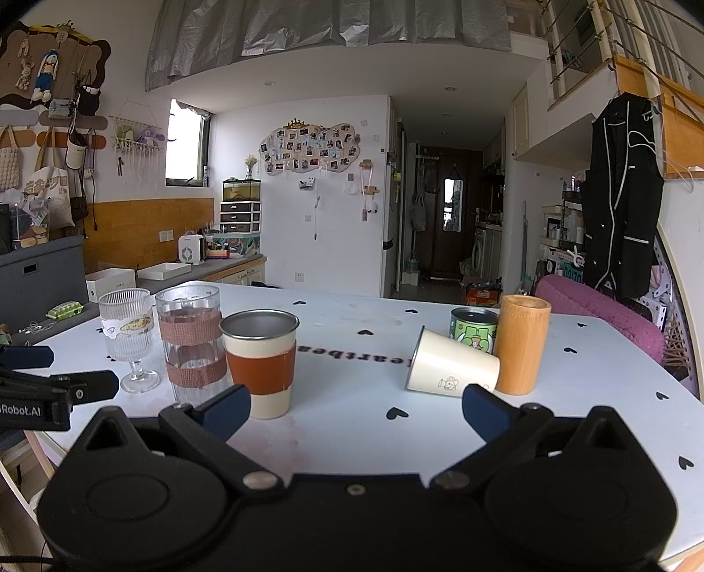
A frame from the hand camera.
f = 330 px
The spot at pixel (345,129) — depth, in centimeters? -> ~244.8cm.
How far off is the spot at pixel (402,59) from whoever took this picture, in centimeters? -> ~159.6cm.
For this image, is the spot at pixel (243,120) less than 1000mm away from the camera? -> No.
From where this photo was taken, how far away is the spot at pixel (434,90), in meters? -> ~2.088m.
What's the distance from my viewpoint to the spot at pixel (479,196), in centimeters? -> ~420.8cm.
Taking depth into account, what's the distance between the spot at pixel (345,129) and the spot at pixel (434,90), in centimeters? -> ~80.6cm.
